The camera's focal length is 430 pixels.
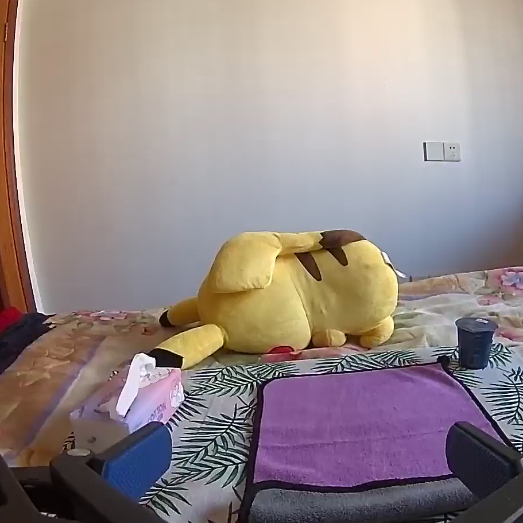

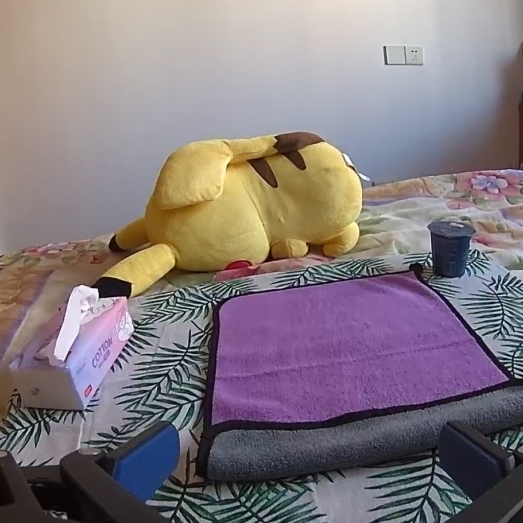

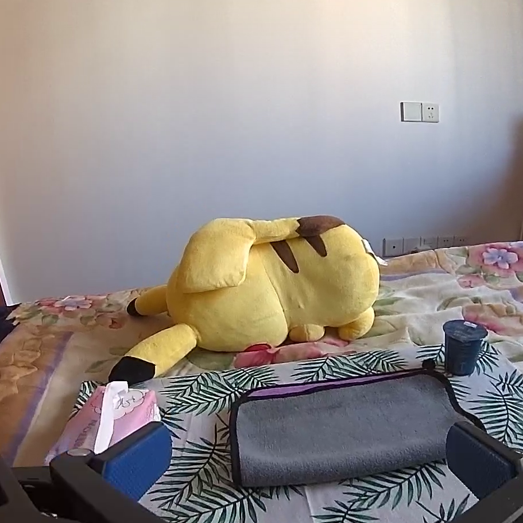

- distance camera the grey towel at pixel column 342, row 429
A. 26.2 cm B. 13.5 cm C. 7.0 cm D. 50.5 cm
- D
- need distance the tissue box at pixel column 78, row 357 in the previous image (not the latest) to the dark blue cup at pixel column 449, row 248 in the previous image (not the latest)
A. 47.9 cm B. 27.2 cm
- A
